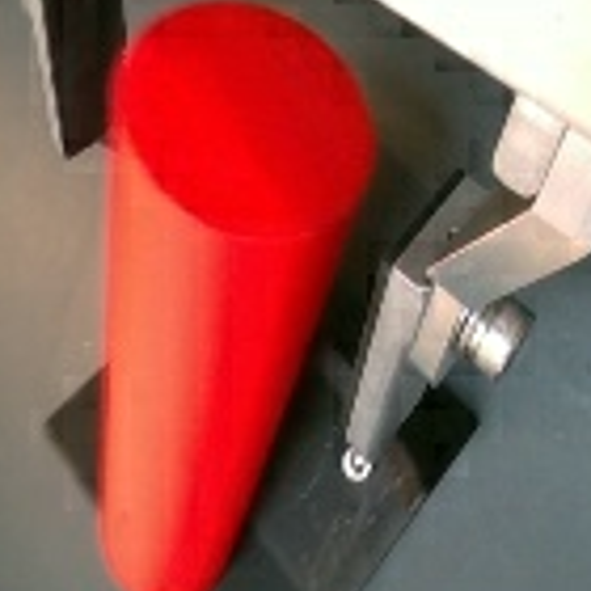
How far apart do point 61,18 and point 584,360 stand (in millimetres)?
165

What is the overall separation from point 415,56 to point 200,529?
0.134 meters

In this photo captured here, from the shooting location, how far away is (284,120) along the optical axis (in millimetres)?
128

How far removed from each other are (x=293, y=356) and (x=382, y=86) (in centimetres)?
11.4

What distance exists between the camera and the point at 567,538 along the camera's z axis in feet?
0.706

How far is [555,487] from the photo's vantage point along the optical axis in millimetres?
216

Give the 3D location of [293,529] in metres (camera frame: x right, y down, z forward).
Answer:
(-0.001, 0.065, 0.243)

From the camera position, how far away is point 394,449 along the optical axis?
0.164 m

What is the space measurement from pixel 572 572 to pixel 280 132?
15.2 cm

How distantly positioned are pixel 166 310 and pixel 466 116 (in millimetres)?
132

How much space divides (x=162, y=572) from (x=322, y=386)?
75mm

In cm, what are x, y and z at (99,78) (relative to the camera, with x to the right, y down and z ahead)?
(-4.6, -3.8, 15.1)

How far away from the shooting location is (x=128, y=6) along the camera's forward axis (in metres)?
0.273

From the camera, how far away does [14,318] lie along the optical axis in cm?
30.3

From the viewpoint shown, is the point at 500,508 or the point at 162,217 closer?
the point at 162,217

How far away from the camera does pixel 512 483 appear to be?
22.1 cm

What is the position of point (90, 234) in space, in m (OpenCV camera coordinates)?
(-0.090, -0.021, 0.284)

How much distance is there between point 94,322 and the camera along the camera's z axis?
0.284 meters

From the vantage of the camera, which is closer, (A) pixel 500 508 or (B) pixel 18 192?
(A) pixel 500 508

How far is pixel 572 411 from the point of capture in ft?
0.703

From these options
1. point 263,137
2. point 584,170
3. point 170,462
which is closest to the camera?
point 584,170

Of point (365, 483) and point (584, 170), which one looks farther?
point (365, 483)

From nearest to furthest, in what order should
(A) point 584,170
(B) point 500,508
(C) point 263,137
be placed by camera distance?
(A) point 584,170
(C) point 263,137
(B) point 500,508
